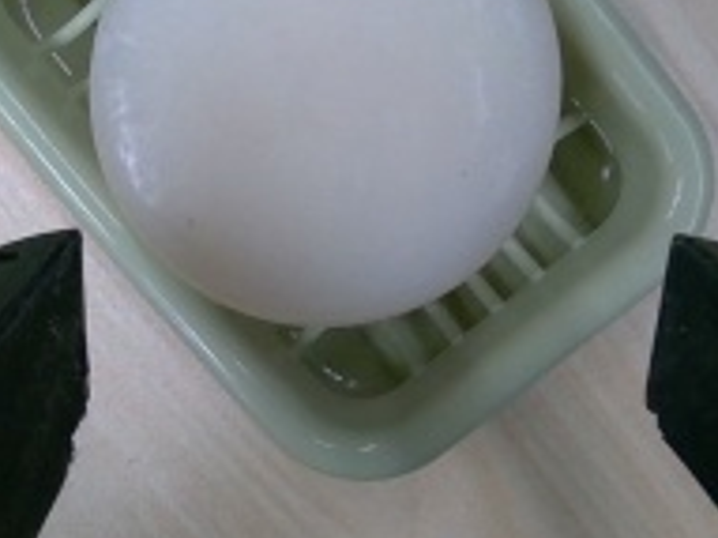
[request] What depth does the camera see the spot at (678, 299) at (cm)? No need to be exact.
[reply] 10 cm
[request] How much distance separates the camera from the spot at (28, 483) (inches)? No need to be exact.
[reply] 3 in
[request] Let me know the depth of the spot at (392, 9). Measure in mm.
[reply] 102 mm
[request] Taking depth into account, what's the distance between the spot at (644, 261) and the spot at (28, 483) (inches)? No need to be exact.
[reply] 4 in
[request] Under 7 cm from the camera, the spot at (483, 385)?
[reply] nope
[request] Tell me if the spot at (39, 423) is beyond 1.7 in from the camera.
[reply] yep
